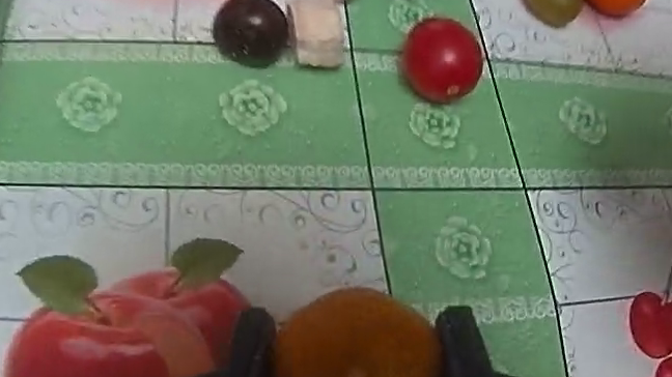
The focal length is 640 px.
Input: Tap the glossy red tomato at pixel x=439, y=53 on its side nearest the smooth red fruit at pixel x=646, y=319. Does it scoot left or right as the camera sees it?
Output: left
Input: Suppose wrapping paper unrolled sideways across the frame reached the smooth red fruit at pixel x=646, y=319 first and the glossy red tomato at pixel x=439, y=53 second. Which edge, left or right, did it start at?
Output: right
